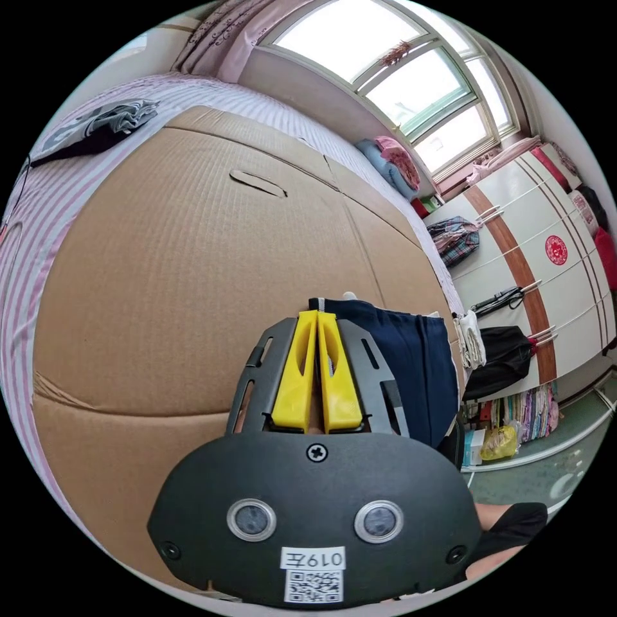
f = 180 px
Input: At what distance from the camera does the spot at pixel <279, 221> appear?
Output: 367 mm.
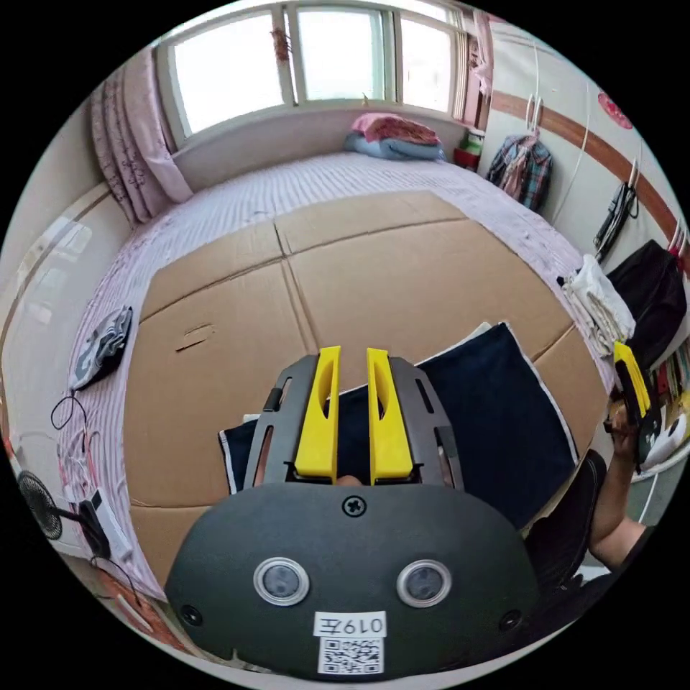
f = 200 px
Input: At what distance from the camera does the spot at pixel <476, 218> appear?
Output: 787 mm.
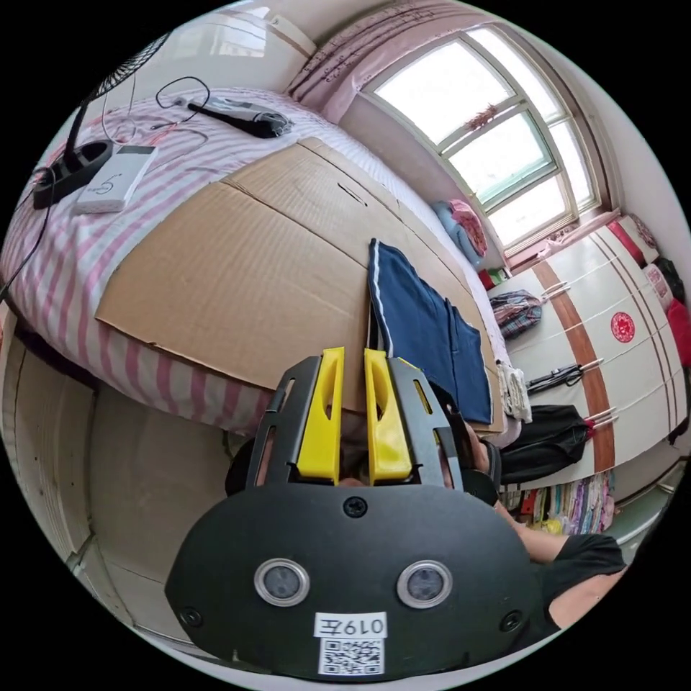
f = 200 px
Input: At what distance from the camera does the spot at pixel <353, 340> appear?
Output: 404 mm.
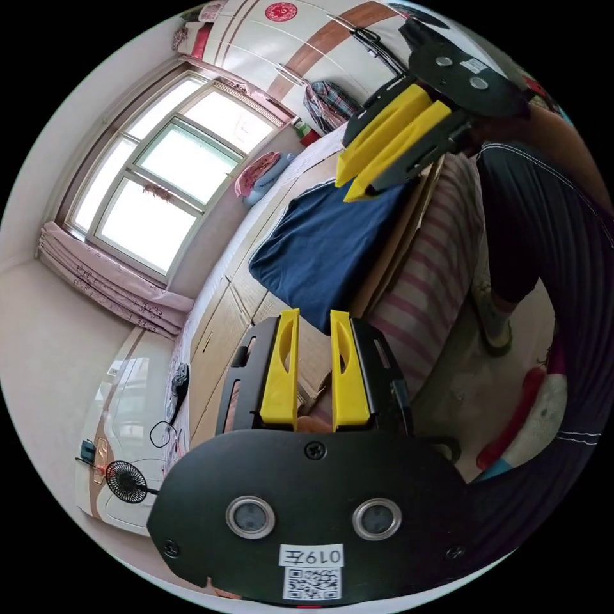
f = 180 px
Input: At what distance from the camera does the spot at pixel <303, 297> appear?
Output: 365 mm.
